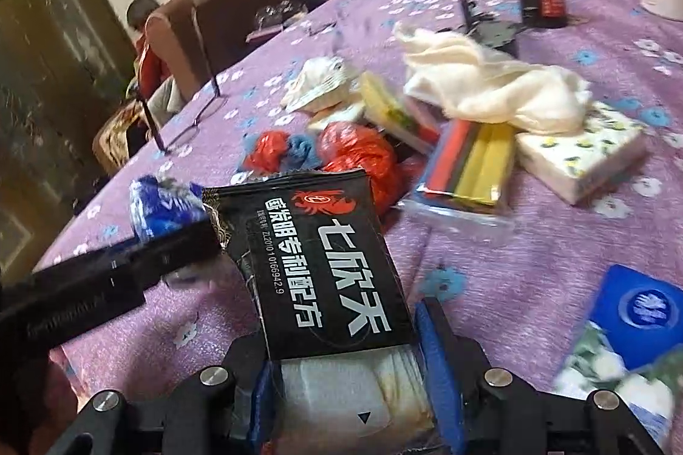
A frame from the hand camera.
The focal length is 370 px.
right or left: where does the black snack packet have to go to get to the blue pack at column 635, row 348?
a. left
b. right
b
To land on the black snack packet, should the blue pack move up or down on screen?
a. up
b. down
a
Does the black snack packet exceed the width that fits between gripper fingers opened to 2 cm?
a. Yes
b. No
a
